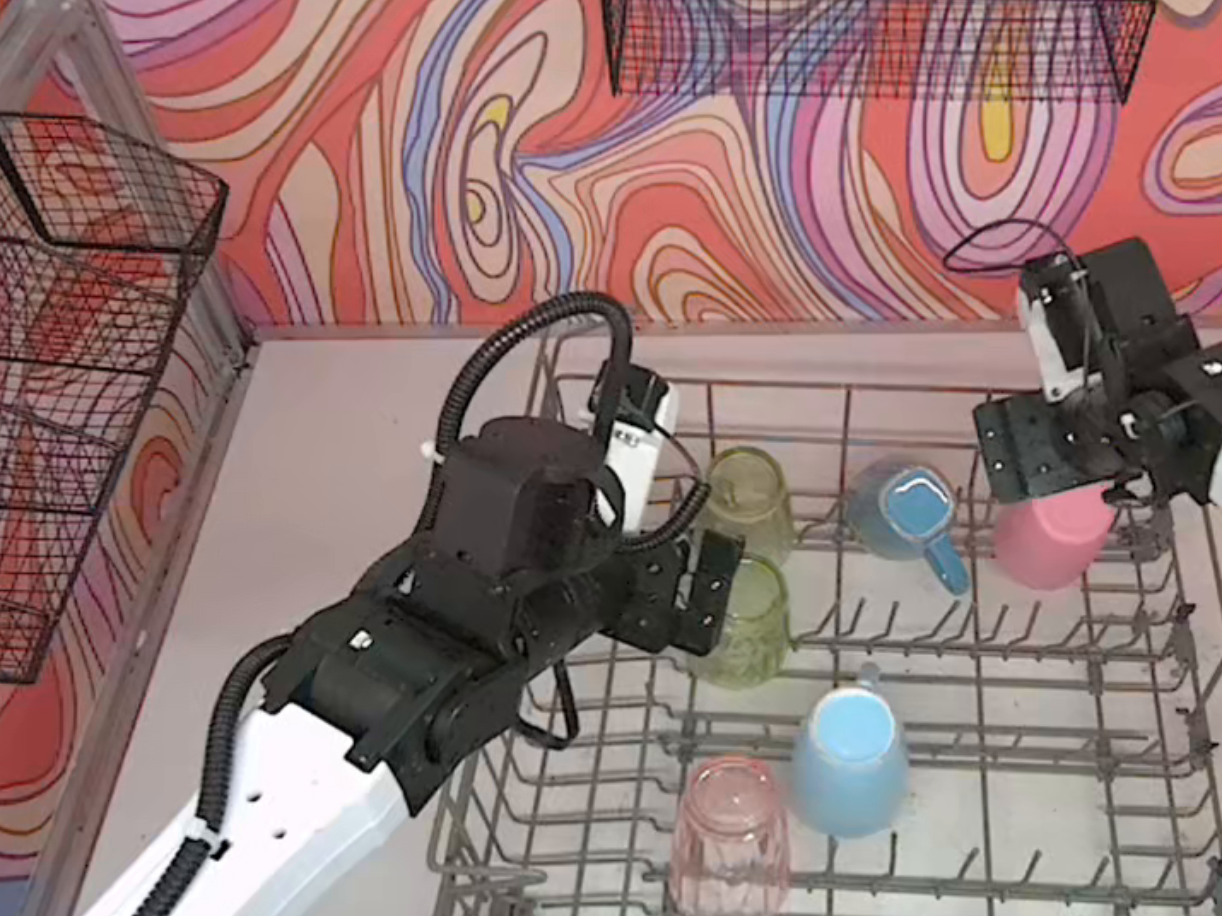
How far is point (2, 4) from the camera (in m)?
0.917
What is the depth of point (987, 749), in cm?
91.6
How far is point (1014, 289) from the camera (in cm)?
125.1
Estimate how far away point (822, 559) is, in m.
1.022
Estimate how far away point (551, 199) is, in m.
1.173
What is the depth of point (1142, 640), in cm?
94.6
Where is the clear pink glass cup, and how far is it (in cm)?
(732, 829), 78.4 cm
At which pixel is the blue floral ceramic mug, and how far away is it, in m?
(896, 510), 0.898 m
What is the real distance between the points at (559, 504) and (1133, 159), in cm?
80.1
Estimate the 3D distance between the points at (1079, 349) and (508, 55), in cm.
60.5
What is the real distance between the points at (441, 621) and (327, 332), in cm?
80.5
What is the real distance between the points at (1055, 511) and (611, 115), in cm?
52.7
